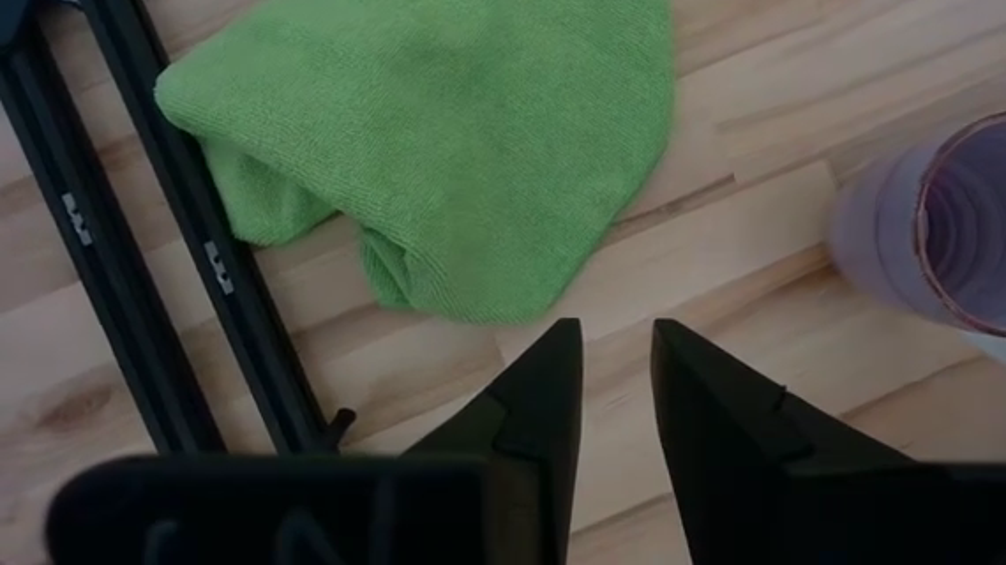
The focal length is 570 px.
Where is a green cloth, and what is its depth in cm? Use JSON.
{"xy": [433, 97], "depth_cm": 27.7}
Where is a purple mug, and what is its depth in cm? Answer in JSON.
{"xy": [982, 218], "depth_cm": 27.3}
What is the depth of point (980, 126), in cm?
21.4
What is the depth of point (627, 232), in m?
0.314
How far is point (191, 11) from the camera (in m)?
0.303
